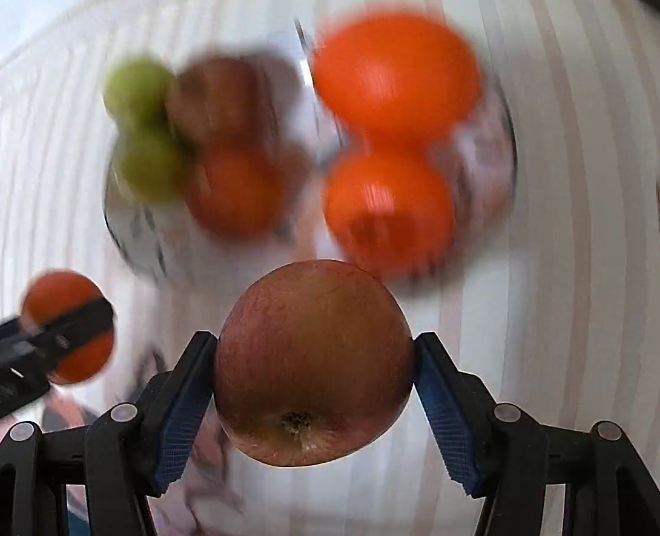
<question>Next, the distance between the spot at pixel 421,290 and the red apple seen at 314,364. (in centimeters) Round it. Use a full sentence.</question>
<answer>The spot at pixel 421,290 and the red apple seen at 314,364 sit about 13 centimeters from each other.</answer>
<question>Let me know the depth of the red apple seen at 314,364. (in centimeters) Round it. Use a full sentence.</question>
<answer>The depth of the red apple seen at 314,364 is 9 centimeters.</answer>
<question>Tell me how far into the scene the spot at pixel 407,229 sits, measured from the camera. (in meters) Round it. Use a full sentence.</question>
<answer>In this image, the depth of the spot at pixel 407,229 is roughly 0.15 meters.</answer>
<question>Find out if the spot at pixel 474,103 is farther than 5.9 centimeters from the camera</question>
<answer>yes</answer>
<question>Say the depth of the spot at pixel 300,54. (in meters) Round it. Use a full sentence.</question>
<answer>The spot at pixel 300,54 is at a depth of 0.21 meters.</answer>
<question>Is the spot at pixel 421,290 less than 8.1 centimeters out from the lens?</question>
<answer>no</answer>
